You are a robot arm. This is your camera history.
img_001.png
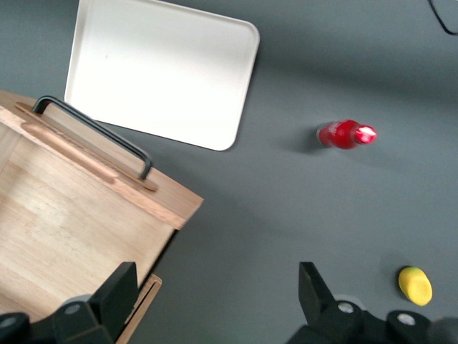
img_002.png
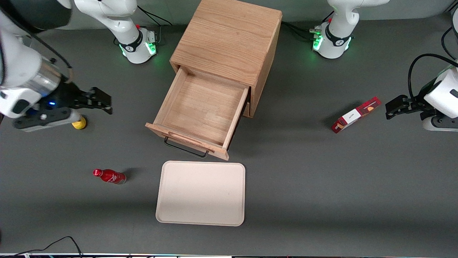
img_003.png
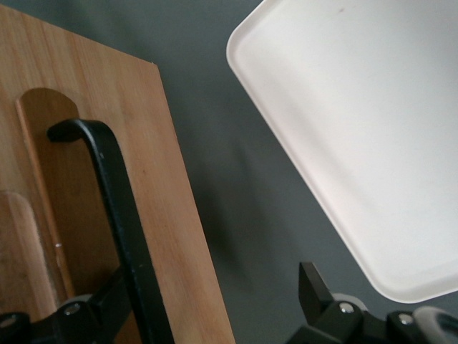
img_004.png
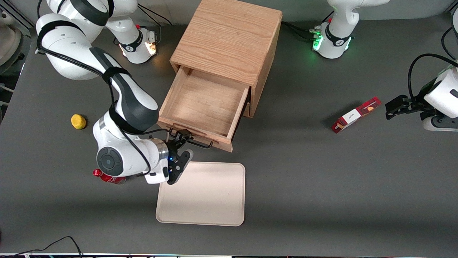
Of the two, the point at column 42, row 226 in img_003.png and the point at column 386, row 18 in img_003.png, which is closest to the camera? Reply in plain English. For the point at column 42, row 226 in img_003.png versus the point at column 386, row 18 in img_003.png, closer to the camera is the point at column 42, row 226 in img_003.png.
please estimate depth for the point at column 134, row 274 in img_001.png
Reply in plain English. The depth at the point at column 134, row 274 in img_001.png is 139 millimeters.
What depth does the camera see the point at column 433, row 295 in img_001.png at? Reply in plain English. The point at column 433, row 295 in img_001.png appears at a camera distance of 623 millimeters.
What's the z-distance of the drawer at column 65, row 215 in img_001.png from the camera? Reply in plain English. The distance between the lens and the drawer at column 65, row 215 in img_001.png is 419 millimeters.
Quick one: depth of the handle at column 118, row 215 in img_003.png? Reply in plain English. The range from the camera to the handle at column 118, row 215 in img_003.png is 108 millimeters.
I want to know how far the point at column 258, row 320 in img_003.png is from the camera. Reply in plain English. The point at column 258, row 320 in img_003.png lies at roughly 401 millimeters from the camera.
